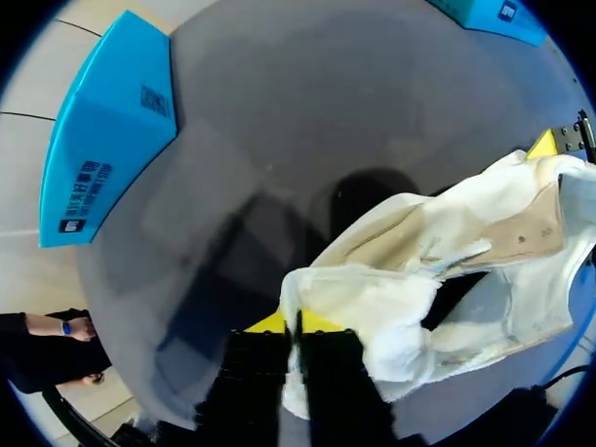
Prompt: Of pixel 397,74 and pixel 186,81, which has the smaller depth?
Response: pixel 397,74

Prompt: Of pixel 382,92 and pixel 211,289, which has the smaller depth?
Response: pixel 382,92

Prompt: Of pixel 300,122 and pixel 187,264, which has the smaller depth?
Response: pixel 300,122

